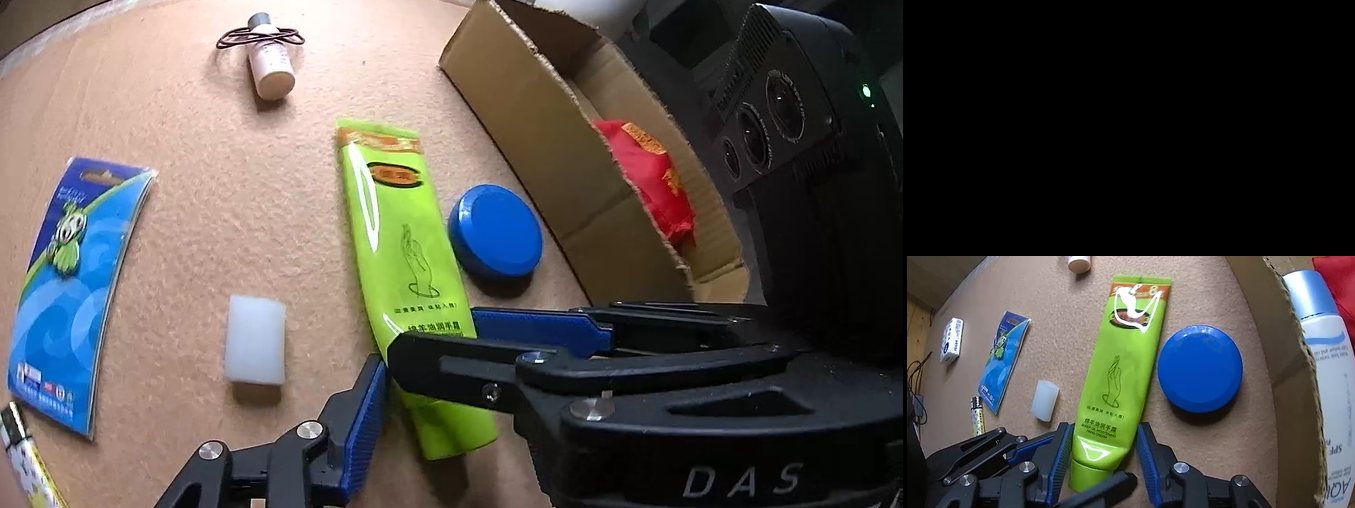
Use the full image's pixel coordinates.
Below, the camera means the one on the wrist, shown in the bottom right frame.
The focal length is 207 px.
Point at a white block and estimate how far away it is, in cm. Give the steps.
Pixel: (1044, 399)
Edges: (1038, 420), (1050, 381)
Size in pixels = √((1050 - 1038)² + (420 - 381)²) = 41 px
Real size ≈ 3.3 cm
Depth = focal length · real size / size in pixels = 207 · 3.3 / 41 = 16.7 cm
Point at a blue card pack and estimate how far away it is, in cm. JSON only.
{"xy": [1003, 360], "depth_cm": 21.0}
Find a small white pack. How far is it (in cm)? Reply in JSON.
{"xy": [952, 340], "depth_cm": 29.4}
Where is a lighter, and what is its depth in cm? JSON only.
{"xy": [977, 415], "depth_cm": 22.1}
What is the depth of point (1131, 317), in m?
0.132
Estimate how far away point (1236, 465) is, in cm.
9.4
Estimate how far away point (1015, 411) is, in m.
0.194
